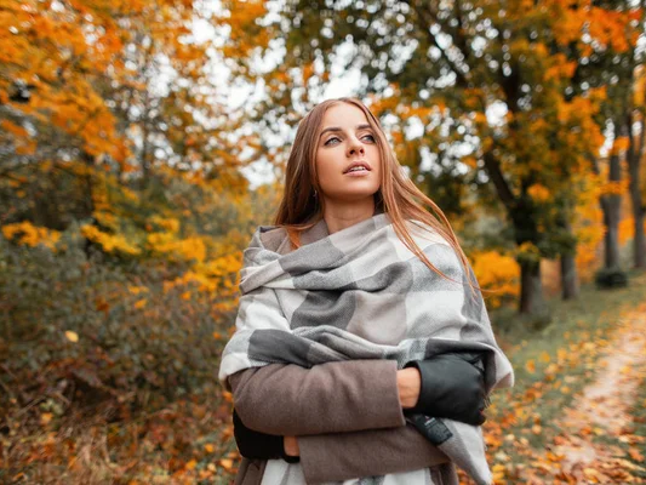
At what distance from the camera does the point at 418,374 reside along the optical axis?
47.2 inches

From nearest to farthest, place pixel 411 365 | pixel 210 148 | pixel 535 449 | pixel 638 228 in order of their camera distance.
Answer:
pixel 411 365, pixel 535 449, pixel 210 148, pixel 638 228

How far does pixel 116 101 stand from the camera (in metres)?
6.89

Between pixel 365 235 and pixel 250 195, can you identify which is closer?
pixel 365 235

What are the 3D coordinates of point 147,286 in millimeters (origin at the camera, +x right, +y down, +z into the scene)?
(-2026, 510, 5127)

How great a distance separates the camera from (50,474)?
2627 mm

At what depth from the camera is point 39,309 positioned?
428 centimetres

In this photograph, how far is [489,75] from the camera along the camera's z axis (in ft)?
28.0

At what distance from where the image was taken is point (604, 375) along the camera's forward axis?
552 cm

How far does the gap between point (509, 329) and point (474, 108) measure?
4.59 m

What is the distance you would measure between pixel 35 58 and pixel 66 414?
2987 millimetres

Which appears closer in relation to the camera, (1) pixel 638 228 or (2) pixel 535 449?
(2) pixel 535 449

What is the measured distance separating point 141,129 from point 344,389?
7446 millimetres

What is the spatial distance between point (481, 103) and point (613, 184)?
5.35 m

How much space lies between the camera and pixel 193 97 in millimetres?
6626

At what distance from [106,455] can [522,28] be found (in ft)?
26.1

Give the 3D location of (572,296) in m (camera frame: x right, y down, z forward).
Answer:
(7.22, 1.56, 13.13)

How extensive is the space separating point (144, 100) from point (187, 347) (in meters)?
4.44

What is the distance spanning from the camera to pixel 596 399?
15.4 feet

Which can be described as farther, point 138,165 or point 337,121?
point 138,165

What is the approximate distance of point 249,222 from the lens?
7137 mm

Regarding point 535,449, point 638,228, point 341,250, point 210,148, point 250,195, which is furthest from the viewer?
point 638,228

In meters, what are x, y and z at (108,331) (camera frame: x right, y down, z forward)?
(-2.03, 0.84, 4.20)
